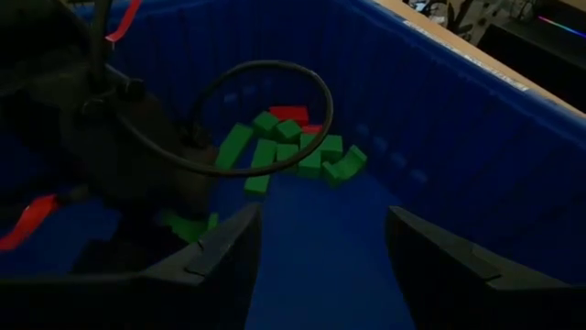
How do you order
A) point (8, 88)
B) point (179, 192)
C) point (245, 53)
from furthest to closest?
point (245, 53), point (179, 192), point (8, 88)

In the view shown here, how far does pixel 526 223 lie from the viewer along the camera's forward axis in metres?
0.282

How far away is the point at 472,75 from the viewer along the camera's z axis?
263mm

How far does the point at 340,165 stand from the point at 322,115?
0.090 m

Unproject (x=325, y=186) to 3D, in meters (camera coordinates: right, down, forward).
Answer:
(0.044, 0.028, 0.415)

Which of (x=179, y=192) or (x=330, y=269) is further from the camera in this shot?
(x=330, y=269)

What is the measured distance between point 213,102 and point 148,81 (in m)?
0.095

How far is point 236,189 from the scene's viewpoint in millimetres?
398

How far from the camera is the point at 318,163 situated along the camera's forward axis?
40.5 cm

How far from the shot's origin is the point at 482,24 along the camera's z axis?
2.368 metres

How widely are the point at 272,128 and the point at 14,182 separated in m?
0.297

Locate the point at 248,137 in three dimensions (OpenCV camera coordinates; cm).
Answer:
(-6.6, -4.2, 43.5)

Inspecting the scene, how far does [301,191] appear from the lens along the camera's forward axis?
16.06 inches

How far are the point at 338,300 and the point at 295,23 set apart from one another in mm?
347

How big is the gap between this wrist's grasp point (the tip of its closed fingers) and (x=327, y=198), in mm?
298

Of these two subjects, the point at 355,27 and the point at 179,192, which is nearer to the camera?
the point at 179,192

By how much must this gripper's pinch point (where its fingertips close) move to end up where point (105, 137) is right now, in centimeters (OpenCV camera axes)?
(-12.3, -3.6, 6.7)

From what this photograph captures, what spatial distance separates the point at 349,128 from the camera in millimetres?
428

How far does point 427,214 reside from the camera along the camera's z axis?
0.382m

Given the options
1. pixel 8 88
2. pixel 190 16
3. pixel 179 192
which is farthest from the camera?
pixel 190 16

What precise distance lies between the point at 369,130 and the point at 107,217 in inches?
13.60

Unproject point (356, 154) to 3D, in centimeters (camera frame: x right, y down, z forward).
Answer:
(8.9, -1.7, 41.9)

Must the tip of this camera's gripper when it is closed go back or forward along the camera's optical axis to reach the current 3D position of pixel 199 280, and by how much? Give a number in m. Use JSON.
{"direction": "back", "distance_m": 0.052}

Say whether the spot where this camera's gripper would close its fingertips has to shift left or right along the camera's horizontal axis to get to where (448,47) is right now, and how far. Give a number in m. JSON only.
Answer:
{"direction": "right", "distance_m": 0.133}

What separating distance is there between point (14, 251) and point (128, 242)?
17.4 centimetres

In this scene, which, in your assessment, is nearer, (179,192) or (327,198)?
(179,192)

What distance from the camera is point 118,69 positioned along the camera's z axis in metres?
0.292
